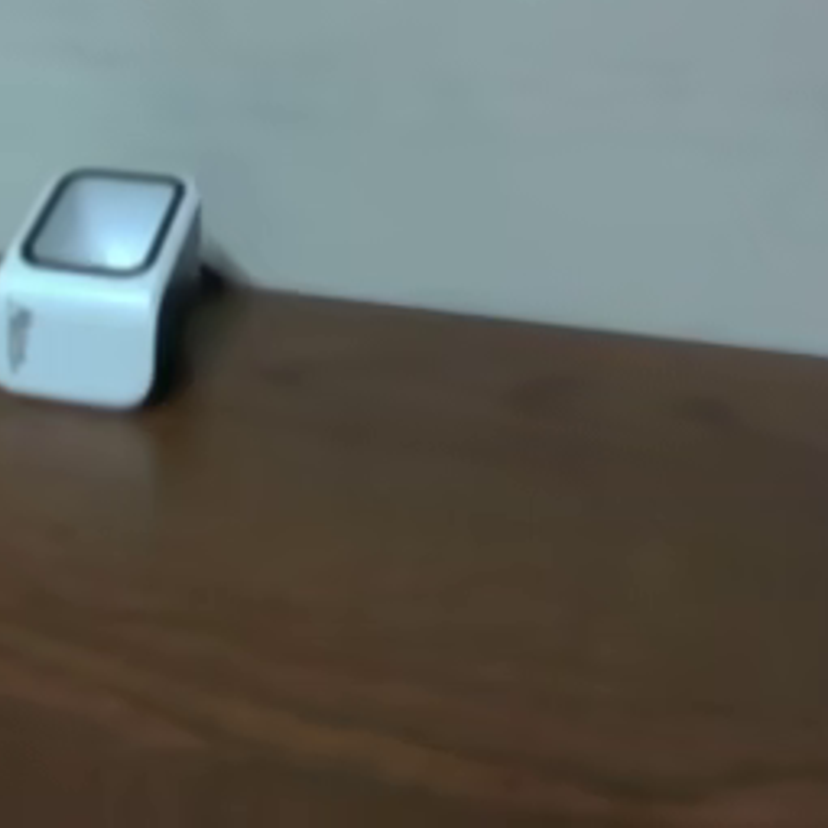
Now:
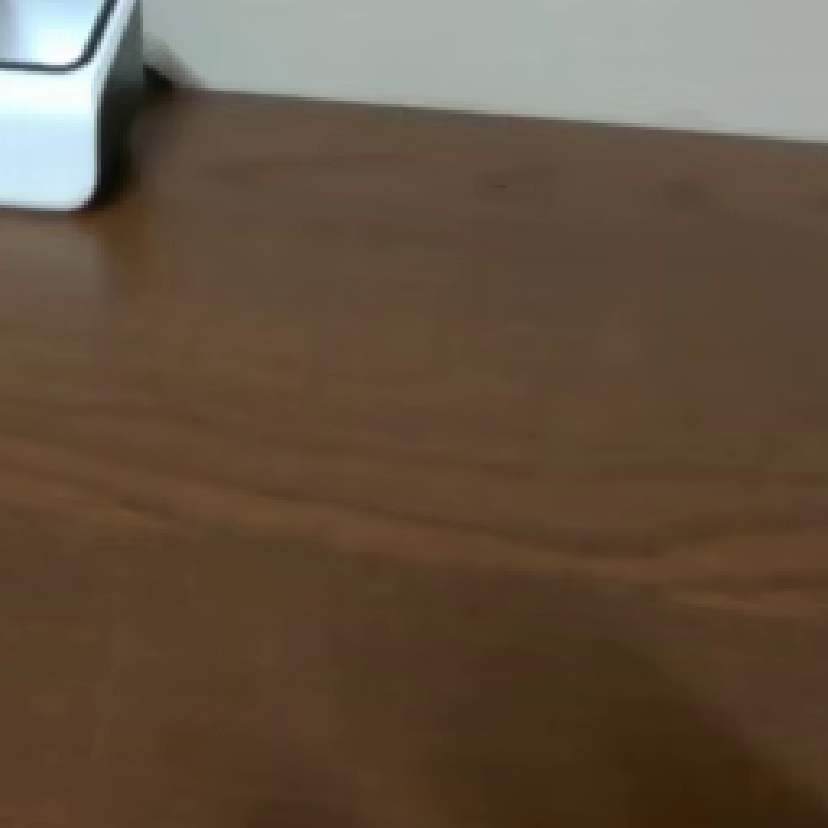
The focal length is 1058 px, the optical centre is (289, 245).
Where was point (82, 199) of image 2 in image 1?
[137, 399]
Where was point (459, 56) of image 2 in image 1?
[500, 266]
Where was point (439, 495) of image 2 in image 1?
[481, 724]
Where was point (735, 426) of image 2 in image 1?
[775, 662]
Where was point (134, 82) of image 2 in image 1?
[191, 282]
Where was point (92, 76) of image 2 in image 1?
[153, 282]
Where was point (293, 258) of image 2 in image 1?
[338, 465]
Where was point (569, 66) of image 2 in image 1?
[606, 279]
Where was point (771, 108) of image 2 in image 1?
[804, 326]
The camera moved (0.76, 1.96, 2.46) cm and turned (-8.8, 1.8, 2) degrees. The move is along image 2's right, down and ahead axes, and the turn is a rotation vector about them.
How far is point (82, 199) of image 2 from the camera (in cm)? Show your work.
Match in image 1: (137, 399)
Lens distortion: small
With the camera's turn undone = (137, 399) rotated by (8.8, -1.8, -2) degrees = (107, 242)
Shift in y = 242 − 199 = 43 px
Pixels from centre = 242 − 245 = -3 px
Depth = (focal length × move down − pixels from centre × move ahead) ÷ shift = (1058 × 1.96 − (-3) × 2.46) ÷ 43 = (2073.68 − (-7.38)) ÷ 43 = 2081.06 ÷ 43 = 48.4 cm
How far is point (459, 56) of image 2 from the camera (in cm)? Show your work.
Match in image 1: (500, 266)
Lens distortion: small
With the camera's turn undone = (500, 266) rotated by (8.8, -1.8, -2) degrees = (465, 96)
Shift in y = 96 − 56 = 40 px
Pixels from centre = 96 − 245 = -149 px
Depth = (focal length × move down − pixels from centre × move ahead) ÷ shift = (1058 × 1.96 − (-149) × 2.46) ÷ 40 = (2073.68 − (-366.54)) ÷ 40 = 2440.22 ÷ 40 = 61.0 cm
